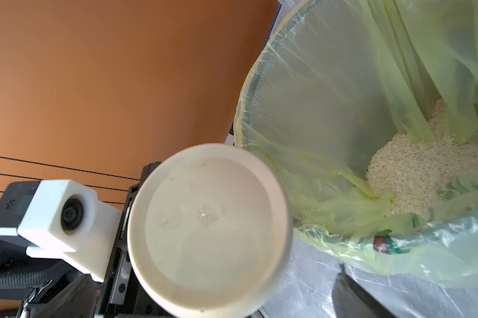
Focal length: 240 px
the thin crinkled green bag at (437, 21) depth: 206 millimeters.
lateral gap to the thin crinkled green bag at (437, 21): 192 millimeters to the right.
the thin crinkled green bag at (437, 21) up/down from approach axis (gripper frame): 89 millimeters up.
